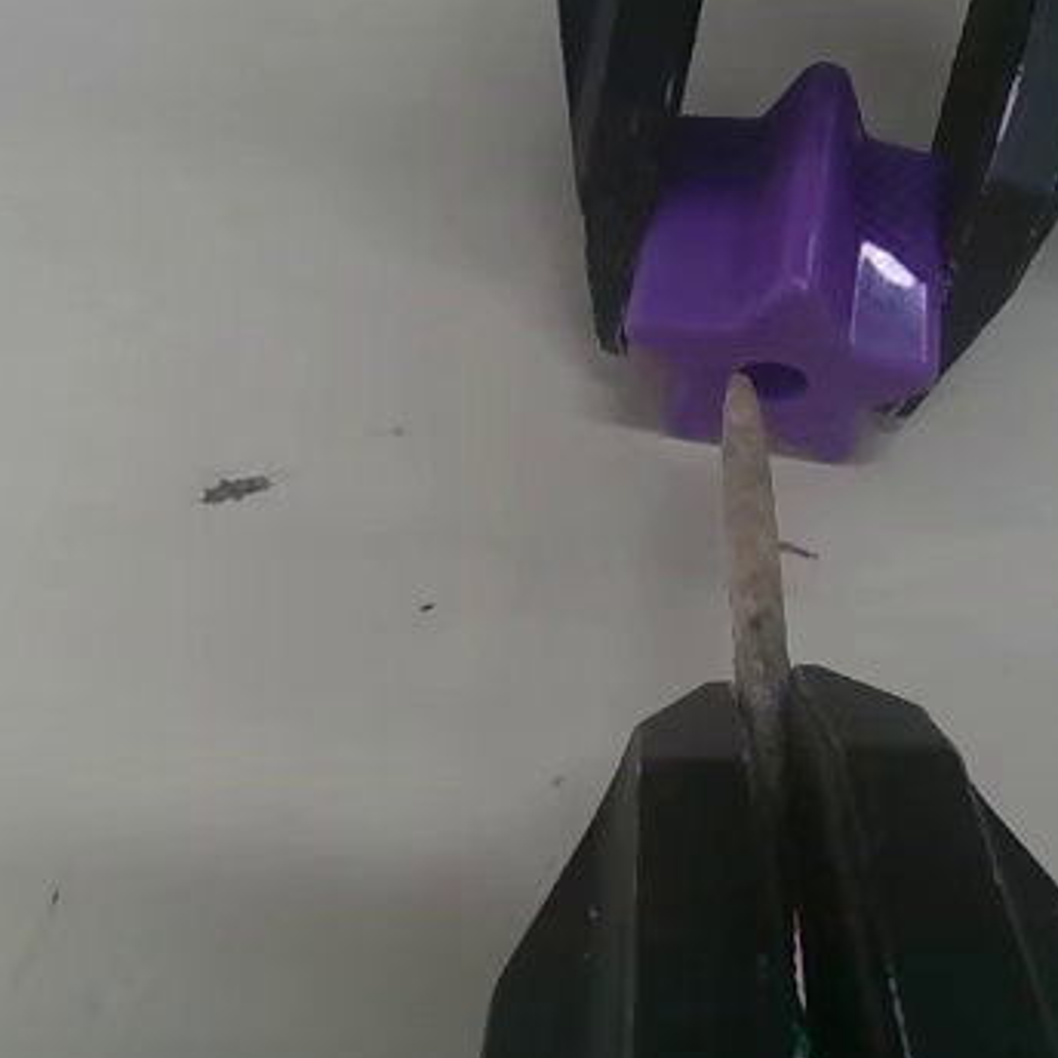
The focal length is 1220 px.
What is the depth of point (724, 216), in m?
0.125
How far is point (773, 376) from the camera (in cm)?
12.9
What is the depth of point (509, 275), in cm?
14.5
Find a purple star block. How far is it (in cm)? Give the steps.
Location: (791, 262)
Opposite edges: (769, 426), (826, 65)
Apparent size = sqrt((826 - 769)^2 + (426 - 65)^2) = 365 px
True size: about 3.8 cm
Distance from the camera = focal length * true size / apparent size = 1220 * 3.8 / 365 = 12.7 cm
